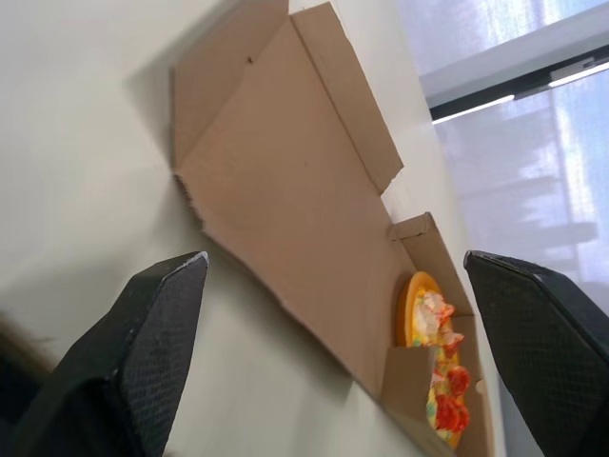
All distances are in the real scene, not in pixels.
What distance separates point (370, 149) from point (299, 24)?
0.397ft

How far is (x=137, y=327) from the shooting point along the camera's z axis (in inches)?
2.38

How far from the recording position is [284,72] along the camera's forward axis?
24.5cm

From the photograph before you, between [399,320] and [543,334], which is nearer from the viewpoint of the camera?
[543,334]

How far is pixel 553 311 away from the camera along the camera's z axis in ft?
0.215

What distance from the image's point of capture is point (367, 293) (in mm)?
295

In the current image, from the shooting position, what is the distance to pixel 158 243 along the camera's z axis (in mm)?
134

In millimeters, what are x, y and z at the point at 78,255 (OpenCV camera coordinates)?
(-66, 8, 108)

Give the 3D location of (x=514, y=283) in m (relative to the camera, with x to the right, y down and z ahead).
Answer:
(0.044, 0.011, 0.078)

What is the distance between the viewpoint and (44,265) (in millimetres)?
99

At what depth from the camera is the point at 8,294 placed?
9.1 centimetres

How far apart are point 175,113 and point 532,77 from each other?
975mm

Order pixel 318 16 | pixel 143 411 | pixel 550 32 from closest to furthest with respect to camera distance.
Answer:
1. pixel 143 411
2. pixel 318 16
3. pixel 550 32

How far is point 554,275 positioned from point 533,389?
2.3cm

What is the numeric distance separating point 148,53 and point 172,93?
0.018 metres

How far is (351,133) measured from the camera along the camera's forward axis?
0.328 meters

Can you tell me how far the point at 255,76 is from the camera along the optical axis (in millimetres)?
209

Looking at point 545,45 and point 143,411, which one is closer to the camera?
point 143,411

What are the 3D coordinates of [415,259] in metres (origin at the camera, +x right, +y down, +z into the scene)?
(0.113, 0.032, 0.389)

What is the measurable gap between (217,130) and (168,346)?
0.117 metres

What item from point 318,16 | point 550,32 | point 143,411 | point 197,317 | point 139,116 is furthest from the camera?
point 550,32

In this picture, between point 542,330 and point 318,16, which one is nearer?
point 542,330

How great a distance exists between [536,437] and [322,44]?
0.277m
